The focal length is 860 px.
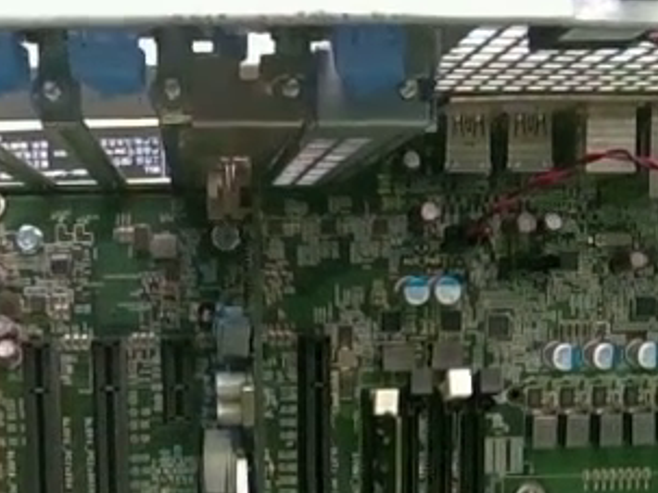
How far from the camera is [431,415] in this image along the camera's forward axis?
26.0cm

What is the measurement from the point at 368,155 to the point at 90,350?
10.7 cm

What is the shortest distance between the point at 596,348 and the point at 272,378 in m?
0.097

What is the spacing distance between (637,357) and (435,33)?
0.496 feet

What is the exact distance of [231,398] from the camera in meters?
0.197

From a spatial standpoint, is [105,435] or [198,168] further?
[105,435]

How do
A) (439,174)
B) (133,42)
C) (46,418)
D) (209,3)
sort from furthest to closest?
(439,174) > (46,418) > (133,42) > (209,3)

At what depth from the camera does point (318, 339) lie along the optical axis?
257 mm

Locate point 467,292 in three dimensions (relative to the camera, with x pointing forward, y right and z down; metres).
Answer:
(0.267, 0.042, 0.014)

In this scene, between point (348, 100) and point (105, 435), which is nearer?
point (348, 100)

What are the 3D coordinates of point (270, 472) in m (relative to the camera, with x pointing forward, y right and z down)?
(0.255, -0.018, 0.069)

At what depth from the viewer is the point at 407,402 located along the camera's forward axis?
24.9cm

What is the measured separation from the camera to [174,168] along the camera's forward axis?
209mm

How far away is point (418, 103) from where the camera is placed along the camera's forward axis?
155 mm

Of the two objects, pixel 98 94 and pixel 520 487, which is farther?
pixel 520 487

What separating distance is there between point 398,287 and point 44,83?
144 mm

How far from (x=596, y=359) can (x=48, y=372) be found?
16.2 cm

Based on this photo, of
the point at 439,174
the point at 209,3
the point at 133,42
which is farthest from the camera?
the point at 439,174

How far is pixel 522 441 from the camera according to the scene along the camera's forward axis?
0.268 m

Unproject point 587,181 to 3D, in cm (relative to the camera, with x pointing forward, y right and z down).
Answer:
(27.4, 7.7, -1.9)

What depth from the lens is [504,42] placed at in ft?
0.600

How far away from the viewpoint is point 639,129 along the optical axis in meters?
0.249

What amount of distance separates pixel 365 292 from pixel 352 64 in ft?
0.421
